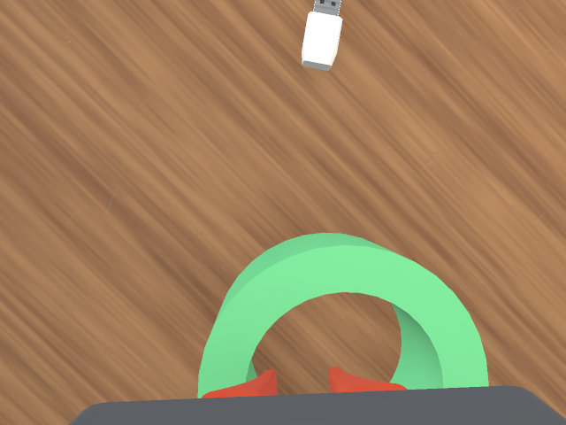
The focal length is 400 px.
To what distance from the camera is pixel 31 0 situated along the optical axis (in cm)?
18.8

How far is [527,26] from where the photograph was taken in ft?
0.649

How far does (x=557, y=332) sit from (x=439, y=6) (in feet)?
0.570

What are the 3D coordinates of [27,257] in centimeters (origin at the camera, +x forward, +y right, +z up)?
(19.3, -12.2, -2.1)

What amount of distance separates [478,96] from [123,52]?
17.3cm

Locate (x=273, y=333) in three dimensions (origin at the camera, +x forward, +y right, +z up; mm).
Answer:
(200, -5, -60)

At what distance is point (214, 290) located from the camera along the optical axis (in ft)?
0.649

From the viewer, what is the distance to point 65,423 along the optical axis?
0.649ft

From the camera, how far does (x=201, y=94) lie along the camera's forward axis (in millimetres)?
193

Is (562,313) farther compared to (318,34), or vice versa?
(562,313)

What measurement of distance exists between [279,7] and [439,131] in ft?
0.321

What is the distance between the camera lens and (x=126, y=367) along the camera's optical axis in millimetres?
198

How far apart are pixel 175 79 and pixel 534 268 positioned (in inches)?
7.91

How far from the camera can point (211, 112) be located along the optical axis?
0.194 meters

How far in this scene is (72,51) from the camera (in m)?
0.190
